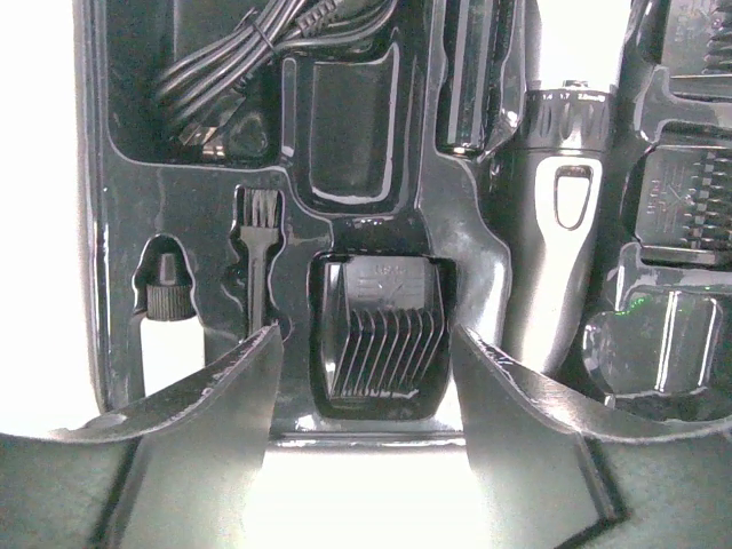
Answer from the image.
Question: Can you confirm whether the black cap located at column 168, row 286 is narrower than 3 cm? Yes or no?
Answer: yes

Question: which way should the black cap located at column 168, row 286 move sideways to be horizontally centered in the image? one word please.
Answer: right

